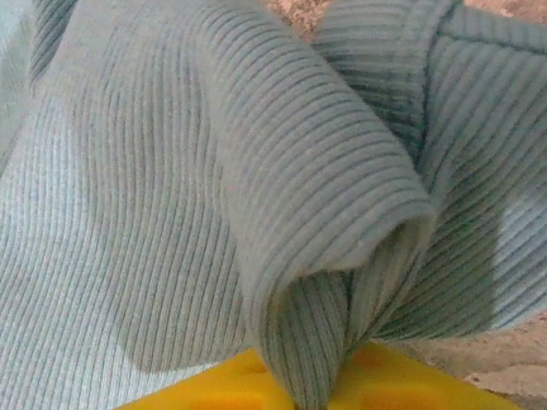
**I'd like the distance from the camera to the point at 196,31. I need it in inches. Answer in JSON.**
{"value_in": 3.8}

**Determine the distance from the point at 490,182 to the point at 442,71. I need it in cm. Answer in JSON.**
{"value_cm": 2.2}

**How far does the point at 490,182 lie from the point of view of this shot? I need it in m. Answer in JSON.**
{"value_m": 0.086}

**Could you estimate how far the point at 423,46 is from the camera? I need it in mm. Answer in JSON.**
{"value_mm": 88}

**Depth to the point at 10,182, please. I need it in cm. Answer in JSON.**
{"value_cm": 12.6}

